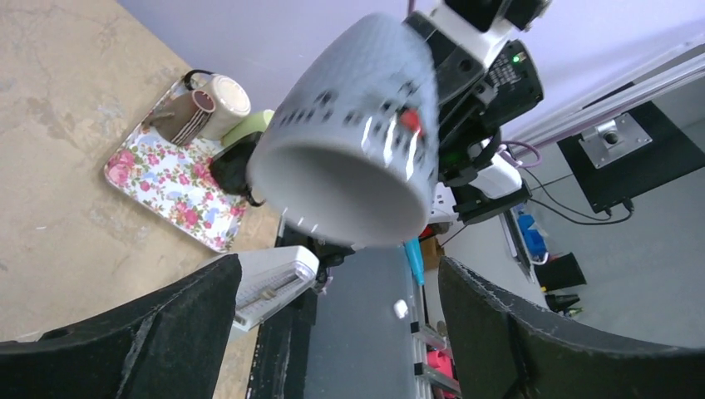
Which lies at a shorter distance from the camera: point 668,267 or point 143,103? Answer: Point 143,103
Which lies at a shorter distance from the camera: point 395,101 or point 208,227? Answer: Point 395,101
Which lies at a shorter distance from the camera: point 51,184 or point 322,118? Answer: Point 322,118
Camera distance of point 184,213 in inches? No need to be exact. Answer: 22 inches
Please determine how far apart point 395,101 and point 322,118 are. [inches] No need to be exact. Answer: 1 inch
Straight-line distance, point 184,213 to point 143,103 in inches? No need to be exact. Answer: 8 inches
